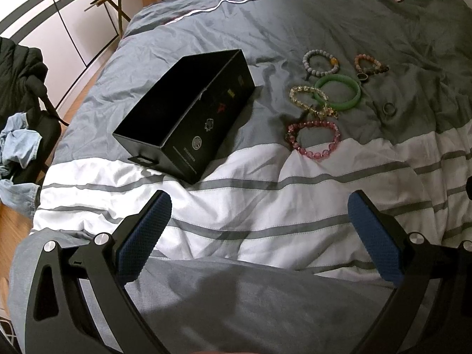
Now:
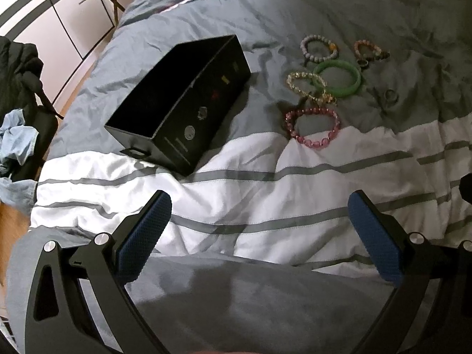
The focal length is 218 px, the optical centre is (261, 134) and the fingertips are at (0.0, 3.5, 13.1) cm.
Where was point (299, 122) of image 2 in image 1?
[301, 134]
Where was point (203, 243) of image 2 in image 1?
[208, 248]
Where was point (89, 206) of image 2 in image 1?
[95, 211]
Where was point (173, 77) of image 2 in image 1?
[179, 88]
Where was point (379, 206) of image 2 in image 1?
[378, 209]
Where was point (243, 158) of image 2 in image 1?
[248, 168]
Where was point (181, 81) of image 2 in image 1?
[188, 93]
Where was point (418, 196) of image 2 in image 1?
[415, 205]
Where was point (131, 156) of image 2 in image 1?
[138, 164]
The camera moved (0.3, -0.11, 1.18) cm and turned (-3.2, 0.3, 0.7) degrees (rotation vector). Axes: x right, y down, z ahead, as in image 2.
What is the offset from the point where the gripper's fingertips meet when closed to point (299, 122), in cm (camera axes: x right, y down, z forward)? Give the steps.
Same point in image 1: (301, 134)
Lens distortion: small
With the camera's turn undone = (301, 134) rotated by (3.2, -0.3, -0.7) degrees = (300, 121)
Shift in x = 300 - 299 = 1 px, too small to triangulate
Depth ≈ 26.5 cm
Right of the camera ≈ 4.8 cm
Down from the camera ≈ -1.5 cm
From the fingertips = (right, down, depth) - fingertips = (4.8, -1.5, 26.5) - (0.0, 3.5, 13.1) = (4.8, -5.0, 13.4) cm
Between the fingers? no
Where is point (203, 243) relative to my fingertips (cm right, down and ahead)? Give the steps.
Same point in image 1: (208, 248)
Lens distortion: too large to triangulate
Depth ≈ 17.7 cm
Right of the camera ≈ -5.3 cm
Down from the camera ≈ 10.0 cm
From the fingertips = (right, down, depth) - fingertips = (-5.3, 10.0, 17.7) - (0.0, 3.5, 13.1) = (-5.3, 6.5, 4.6) cm
Between the fingers? no
